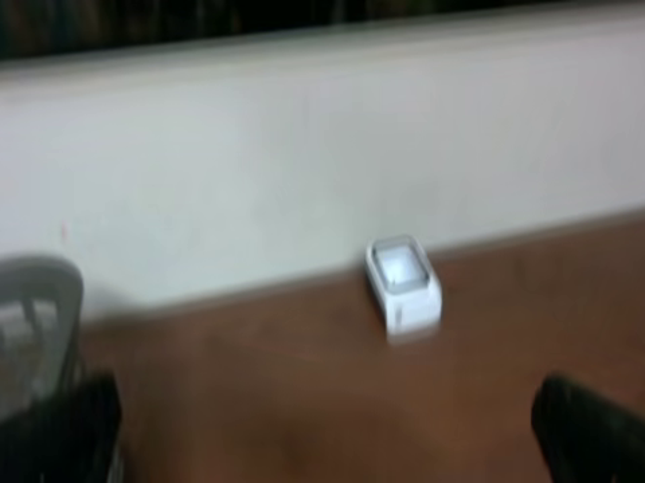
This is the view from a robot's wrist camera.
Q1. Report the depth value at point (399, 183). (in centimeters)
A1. 69.4cm

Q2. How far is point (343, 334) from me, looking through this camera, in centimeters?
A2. 66.4cm

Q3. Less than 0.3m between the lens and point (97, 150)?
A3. no

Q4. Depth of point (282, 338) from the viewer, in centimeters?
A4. 66.2cm

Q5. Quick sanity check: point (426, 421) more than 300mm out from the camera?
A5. yes

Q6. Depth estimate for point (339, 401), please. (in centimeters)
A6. 57.4cm

